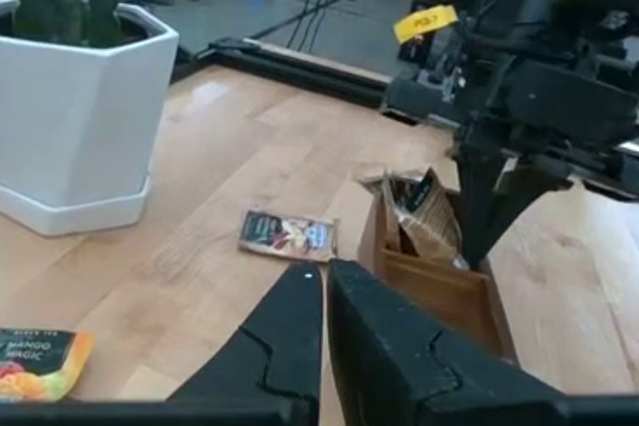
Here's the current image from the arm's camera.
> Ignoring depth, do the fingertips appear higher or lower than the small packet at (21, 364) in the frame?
Higher.
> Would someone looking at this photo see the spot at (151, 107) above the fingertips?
Yes.
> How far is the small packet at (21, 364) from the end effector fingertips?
23.3 centimeters.
